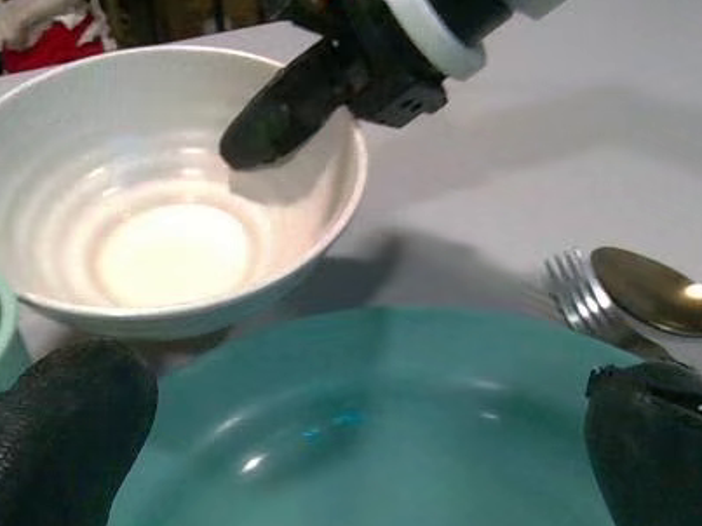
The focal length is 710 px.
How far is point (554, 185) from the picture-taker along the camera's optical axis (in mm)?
401

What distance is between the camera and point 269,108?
286mm

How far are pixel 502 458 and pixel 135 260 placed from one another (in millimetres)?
174

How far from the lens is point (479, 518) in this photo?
0.229 m

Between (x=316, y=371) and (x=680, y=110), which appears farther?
(x=680, y=110)

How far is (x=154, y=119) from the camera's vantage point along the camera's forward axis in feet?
1.057

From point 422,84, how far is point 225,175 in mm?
108

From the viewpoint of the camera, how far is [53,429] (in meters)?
0.069

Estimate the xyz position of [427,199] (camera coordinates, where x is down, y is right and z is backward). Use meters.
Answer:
(-0.034, 0.041, -0.391)

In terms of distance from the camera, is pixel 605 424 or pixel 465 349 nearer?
pixel 605 424

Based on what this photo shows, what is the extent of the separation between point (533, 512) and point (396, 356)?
72 mm

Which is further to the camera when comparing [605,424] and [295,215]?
[295,215]

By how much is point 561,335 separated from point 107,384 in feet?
0.687

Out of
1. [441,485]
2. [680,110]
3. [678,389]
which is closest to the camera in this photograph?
[678,389]

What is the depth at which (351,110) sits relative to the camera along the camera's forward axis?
28.4 centimetres

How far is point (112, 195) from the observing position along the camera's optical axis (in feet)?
1.048

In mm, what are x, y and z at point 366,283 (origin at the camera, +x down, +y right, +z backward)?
(10, 7, -337)

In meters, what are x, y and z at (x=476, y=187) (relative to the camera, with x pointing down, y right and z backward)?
(-0.041, 0.069, -0.402)

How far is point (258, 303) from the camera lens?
0.243m

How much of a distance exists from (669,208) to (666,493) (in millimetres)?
334

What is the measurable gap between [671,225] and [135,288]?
10.51 inches

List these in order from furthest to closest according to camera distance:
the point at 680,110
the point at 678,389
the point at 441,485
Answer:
the point at 680,110, the point at 441,485, the point at 678,389

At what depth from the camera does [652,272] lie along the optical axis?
33.5 cm
